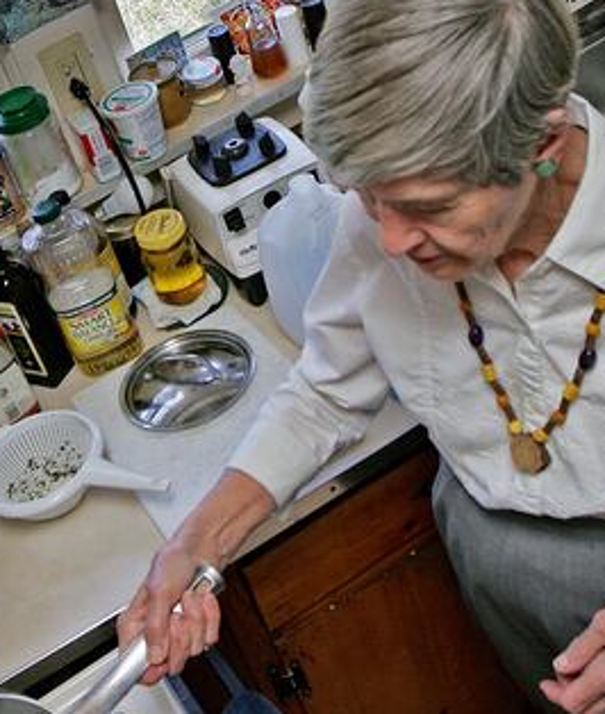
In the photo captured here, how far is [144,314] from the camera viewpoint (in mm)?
1880

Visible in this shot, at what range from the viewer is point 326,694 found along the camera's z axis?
1633 millimetres

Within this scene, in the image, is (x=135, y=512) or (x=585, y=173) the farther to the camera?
(x=135, y=512)

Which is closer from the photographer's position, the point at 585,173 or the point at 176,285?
the point at 585,173

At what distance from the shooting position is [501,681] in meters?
1.81

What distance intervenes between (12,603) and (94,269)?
1.85 ft

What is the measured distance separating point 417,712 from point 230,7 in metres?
1.26

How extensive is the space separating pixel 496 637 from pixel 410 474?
236 millimetres

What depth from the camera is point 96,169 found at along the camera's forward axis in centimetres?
193

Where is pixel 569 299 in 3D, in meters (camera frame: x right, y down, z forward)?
(0.26, -0.05, 1.16)

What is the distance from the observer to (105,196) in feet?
6.36

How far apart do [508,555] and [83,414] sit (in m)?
0.67

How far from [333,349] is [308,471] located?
15cm

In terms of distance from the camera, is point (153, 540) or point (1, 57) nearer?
point (153, 540)

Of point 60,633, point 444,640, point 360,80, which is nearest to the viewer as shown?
point 360,80

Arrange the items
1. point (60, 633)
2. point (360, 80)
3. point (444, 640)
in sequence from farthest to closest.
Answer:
point (444, 640), point (60, 633), point (360, 80)

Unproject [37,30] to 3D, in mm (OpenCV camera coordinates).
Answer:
(-430, -526, 1919)

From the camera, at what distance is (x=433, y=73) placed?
95cm

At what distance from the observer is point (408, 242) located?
1061 mm

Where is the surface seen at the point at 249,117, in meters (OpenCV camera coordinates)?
(-0.09, -0.39, 1.93)

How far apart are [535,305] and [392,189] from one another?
231 mm

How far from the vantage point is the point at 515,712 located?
1.87 metres

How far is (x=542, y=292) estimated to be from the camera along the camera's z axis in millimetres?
1158
